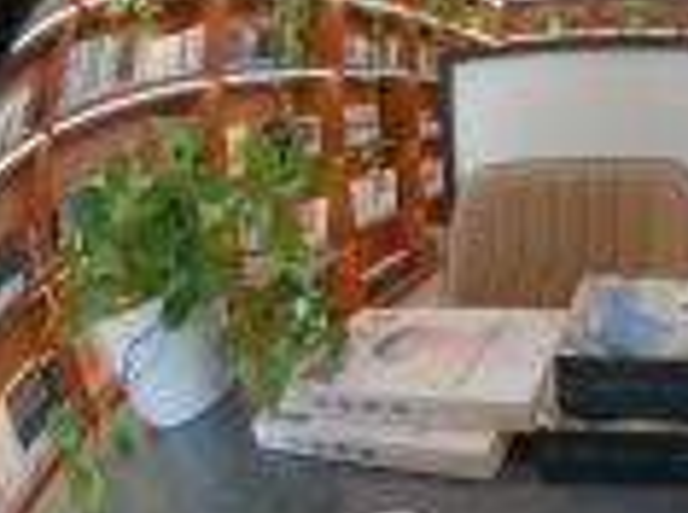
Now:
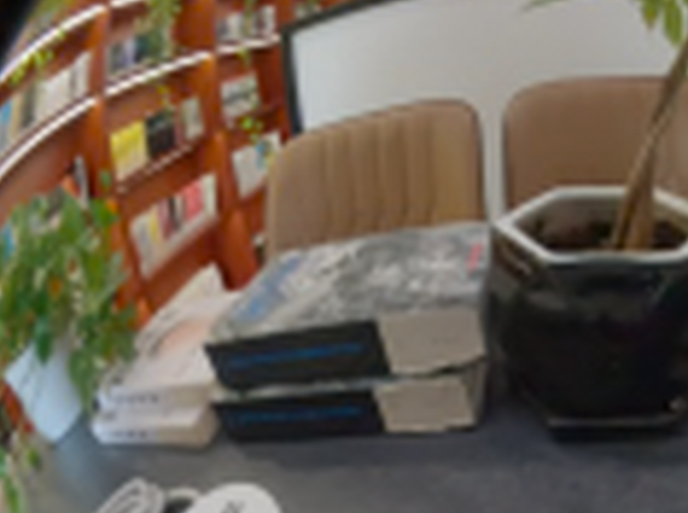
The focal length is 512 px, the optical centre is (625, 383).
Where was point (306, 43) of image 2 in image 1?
[465, 76]
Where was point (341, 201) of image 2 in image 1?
[540, 243]
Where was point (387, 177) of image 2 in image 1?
[597, 228]
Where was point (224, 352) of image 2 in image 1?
[588, 370]
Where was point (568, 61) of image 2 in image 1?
out of view
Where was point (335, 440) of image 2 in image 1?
out of view
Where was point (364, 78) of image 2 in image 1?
[528, 126]
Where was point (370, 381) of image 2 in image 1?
out of view
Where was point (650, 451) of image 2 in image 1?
out of view
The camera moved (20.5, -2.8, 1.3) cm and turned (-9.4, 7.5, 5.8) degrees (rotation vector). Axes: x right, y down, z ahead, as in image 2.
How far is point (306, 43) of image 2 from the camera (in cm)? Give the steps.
Match in image 1: (465, 76)
Lens distortion: too large to triangulate
Depth by eye ~ 93.0 cm
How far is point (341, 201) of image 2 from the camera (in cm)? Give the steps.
Match in image 1: (540, 243)
Lens distortion: too large to triangulate
Depth by eye ~ 71.0 cm
